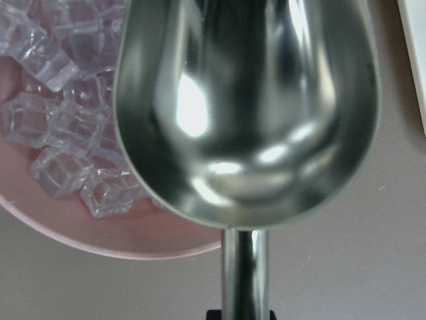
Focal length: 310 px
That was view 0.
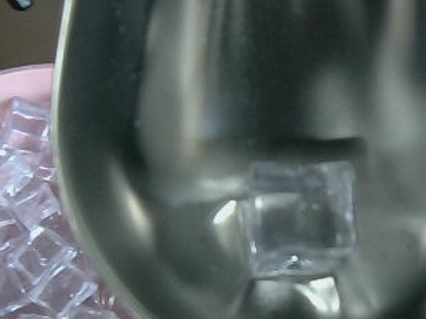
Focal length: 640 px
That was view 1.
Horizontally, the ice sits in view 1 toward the right.
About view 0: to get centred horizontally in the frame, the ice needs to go right.
